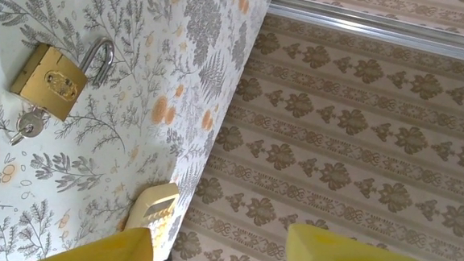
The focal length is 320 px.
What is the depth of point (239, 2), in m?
0.585
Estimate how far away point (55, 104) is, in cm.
22.2
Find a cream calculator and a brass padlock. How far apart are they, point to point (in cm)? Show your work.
Cream calculator: at (153, 208), depth: about 44.9 cm
Brass padlock: at (49, 81), depth: about 21.1 cm
Difference across the image: about 14.9 cm
Depth difference = 44.9 - 21.1 = 23.8 cm
Total distance = sqrt(difference across the image^2 + depth difference^2) = sqrt(14.9^2 + 23.8^2) = 28.1 cm
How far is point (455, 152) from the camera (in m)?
0.711
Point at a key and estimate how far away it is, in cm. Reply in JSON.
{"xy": [30, 123], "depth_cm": 22.6}
